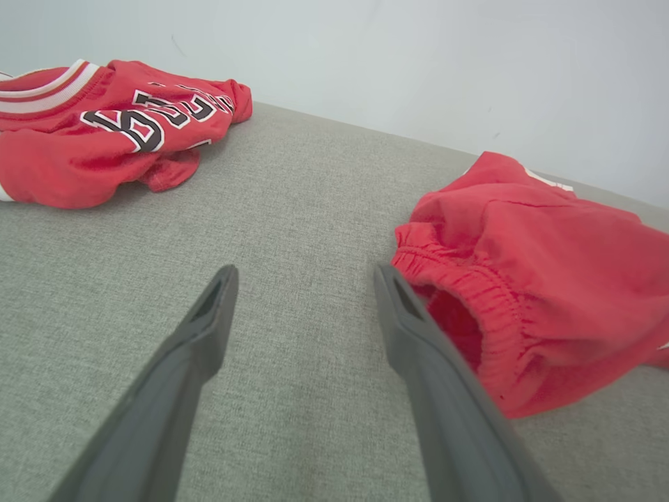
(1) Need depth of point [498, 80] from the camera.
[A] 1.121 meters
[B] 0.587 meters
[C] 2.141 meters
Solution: B
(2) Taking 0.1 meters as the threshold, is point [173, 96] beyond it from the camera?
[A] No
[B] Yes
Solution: B
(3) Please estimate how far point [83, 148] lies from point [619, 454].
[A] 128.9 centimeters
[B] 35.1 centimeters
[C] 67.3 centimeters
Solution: B
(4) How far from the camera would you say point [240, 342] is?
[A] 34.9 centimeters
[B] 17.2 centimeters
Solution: B
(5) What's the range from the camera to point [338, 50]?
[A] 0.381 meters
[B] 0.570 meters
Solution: B
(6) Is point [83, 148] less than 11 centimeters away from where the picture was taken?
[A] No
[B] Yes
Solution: A
